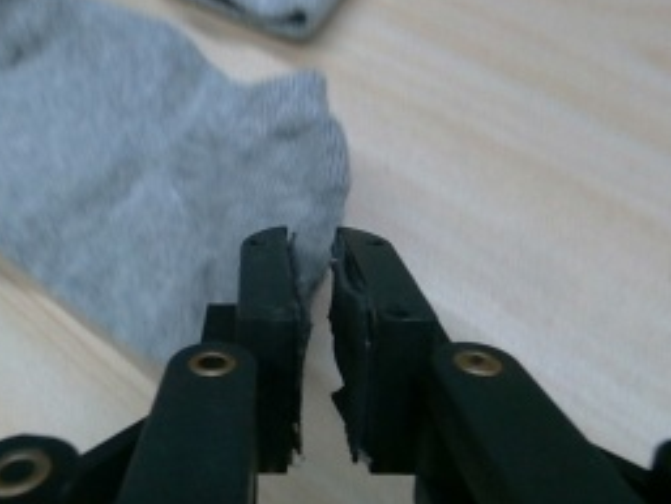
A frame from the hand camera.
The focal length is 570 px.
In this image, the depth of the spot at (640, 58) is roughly 0.178 m.
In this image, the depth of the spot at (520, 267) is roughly 0.145 m.
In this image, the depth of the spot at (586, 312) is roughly 0.140 m.
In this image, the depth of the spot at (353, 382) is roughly 0.083 m.
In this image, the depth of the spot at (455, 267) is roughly 0.144 m.
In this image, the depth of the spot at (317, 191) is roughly 0.115 m.
